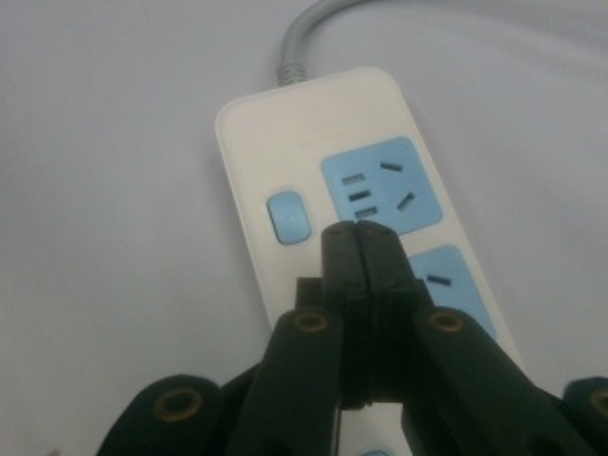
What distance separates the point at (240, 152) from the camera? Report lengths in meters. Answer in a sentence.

The camera is separated from the point at (240, 152) by 0.146 m.

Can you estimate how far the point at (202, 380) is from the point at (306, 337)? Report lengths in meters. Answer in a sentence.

As the crow flies, the point at (306, 337) to the point at (202, 380) is 0.017 m.

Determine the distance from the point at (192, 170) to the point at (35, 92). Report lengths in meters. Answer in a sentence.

The estimated distance from the point at (35, 92) to the point at (192, 170) is 0.082 m.

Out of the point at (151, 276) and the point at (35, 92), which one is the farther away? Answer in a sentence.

In this photo, of the point at (151, 276) and the point at (35, 92), the more distant one is the point at (35, 92).

